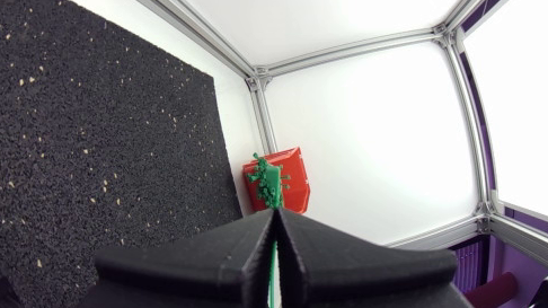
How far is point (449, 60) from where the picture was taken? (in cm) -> Around 74.1 centimetres.
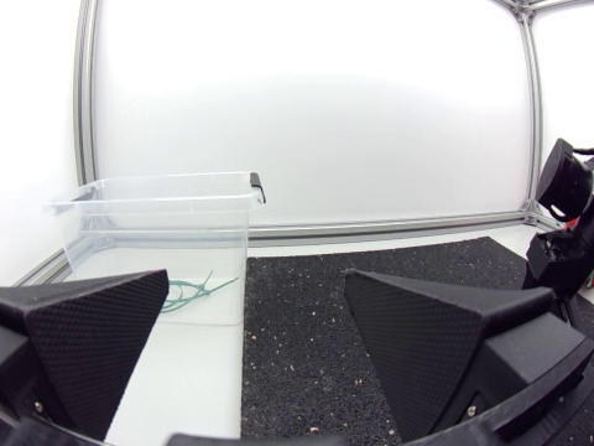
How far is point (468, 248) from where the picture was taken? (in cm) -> Around 55.5 centimetres.
